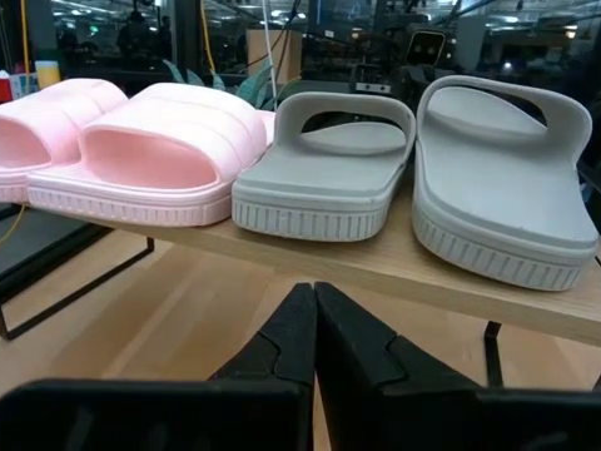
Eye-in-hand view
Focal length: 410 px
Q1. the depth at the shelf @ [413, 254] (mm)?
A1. 228 mm.

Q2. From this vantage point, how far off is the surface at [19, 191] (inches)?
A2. 8.7 in.

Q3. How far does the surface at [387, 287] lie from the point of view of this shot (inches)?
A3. 8.3 in.

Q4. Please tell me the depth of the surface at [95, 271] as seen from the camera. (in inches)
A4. 18.0 in.

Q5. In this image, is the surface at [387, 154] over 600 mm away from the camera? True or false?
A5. False.

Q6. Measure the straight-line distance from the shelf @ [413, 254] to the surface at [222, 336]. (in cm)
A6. 21.4 cm.

